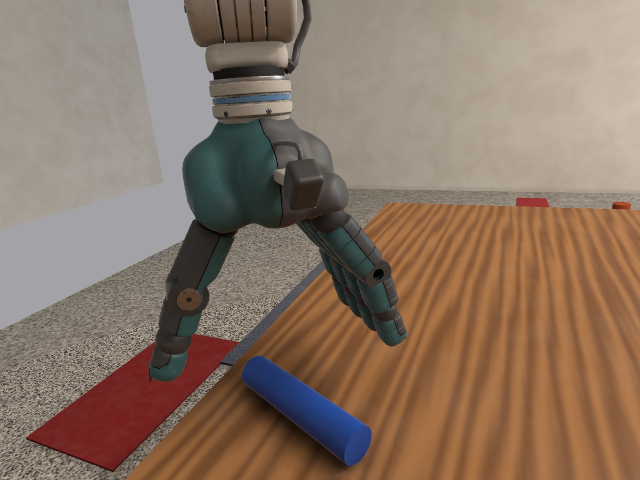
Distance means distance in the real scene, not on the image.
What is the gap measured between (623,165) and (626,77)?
84.7cm

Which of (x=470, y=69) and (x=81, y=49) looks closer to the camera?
(x=470, y=69)

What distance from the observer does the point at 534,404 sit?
0.370m

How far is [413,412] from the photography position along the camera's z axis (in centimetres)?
37.1

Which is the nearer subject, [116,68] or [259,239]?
[259,239]

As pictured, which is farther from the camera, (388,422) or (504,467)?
(388,422)

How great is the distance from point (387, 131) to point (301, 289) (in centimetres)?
300.9

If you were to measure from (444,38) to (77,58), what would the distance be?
457.2 centimetres

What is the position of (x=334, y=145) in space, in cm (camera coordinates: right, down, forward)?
(18.5, -120.9, 528.2)

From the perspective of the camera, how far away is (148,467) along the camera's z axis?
1.095 feet

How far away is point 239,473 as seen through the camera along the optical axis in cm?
32.2

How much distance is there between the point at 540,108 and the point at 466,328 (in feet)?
15.096

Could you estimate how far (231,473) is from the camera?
1.060 ft

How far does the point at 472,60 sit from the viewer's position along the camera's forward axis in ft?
14.410

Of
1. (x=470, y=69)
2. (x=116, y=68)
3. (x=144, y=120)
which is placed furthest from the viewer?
(x=144, y=120)

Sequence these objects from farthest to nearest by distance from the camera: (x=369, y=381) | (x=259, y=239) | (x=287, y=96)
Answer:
(x=259, y=239) → (x=369, y=381) → (x=287, y=96)

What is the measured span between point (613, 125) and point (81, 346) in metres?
4.912

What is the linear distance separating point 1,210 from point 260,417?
5542 mm

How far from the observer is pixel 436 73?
4.564 m

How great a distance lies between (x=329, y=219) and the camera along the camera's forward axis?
11.88 inches

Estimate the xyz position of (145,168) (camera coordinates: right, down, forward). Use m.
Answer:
(-2.749, -1.126, 6.507)

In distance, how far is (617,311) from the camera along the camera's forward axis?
1.661 ft

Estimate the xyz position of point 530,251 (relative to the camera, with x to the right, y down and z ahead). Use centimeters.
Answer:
(35.9, 2.0, 70.5)
